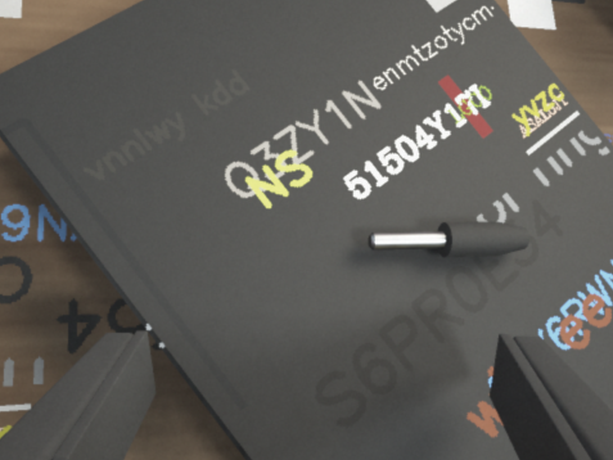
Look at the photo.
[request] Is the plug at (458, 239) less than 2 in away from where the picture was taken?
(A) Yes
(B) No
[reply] B
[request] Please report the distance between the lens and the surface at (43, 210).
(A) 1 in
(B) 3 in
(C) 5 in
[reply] C
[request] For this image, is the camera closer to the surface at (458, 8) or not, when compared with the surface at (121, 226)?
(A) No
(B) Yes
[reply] A
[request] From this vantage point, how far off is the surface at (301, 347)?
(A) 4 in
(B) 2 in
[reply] A
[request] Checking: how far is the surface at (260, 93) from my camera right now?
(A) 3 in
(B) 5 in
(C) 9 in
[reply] B
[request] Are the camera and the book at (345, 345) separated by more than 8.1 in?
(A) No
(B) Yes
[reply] A
